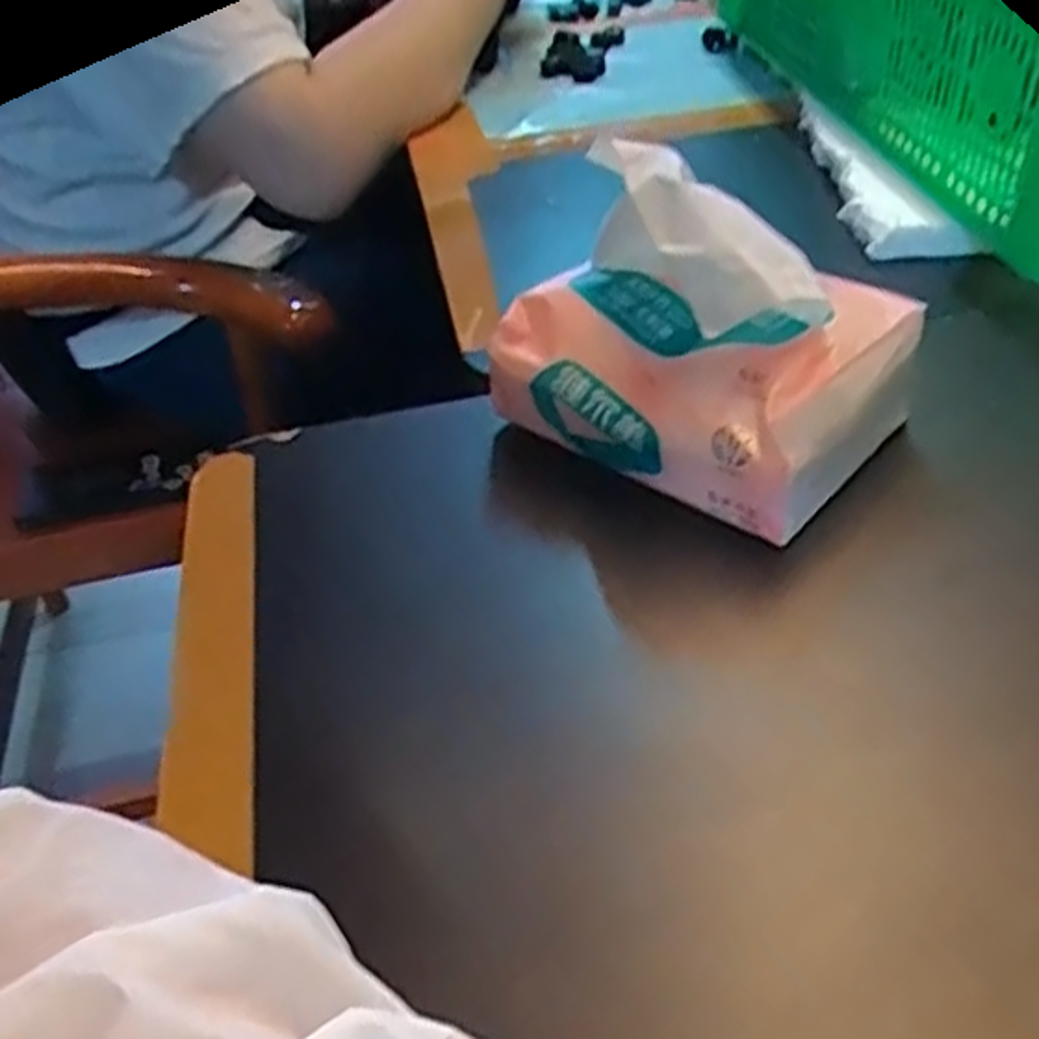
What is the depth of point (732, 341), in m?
0.336
